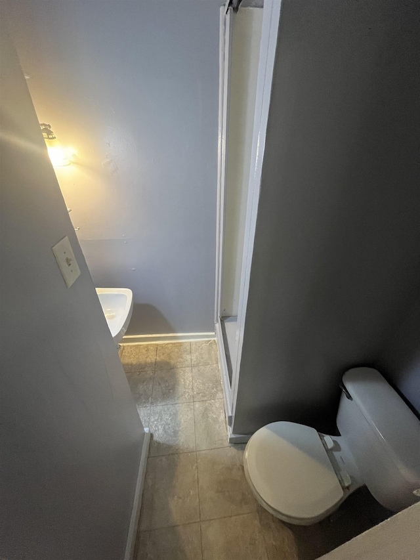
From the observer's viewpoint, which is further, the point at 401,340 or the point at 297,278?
the point at 401,340

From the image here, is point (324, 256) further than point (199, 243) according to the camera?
No

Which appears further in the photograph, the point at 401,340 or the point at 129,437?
the point at 129,437

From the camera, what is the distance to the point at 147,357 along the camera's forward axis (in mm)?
1744

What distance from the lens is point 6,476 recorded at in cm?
38

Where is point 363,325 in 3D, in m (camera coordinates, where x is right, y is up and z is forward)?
(0.56, -0.17, 0.83)

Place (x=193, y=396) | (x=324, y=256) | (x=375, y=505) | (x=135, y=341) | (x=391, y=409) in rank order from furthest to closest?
1. (x=135, y=341)
2. (x=193, y=396)
3. (x=375, y=505)
4. (x=391, y=409)
5. (x=324, y=256)

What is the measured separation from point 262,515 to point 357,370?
788 mm

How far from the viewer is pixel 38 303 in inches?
19.0

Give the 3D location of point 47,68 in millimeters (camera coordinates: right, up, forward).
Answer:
(-681, 886, 959)

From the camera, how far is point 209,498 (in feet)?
3.54

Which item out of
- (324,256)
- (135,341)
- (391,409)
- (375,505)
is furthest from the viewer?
(135,341)

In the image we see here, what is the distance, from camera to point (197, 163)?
47.6 inches

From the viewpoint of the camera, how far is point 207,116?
1101mm

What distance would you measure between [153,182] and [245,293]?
2.81 feet

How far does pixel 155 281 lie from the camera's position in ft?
5.10

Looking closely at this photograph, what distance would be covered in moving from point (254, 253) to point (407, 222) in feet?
1.40

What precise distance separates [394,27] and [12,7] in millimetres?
1283

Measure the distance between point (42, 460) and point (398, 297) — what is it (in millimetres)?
1068

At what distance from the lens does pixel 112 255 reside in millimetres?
1438

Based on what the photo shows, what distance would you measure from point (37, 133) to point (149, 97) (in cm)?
74

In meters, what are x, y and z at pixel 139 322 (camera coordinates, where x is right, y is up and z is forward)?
(-0.54, -0.32, 1.74)

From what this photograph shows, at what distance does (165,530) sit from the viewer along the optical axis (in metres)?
1.00
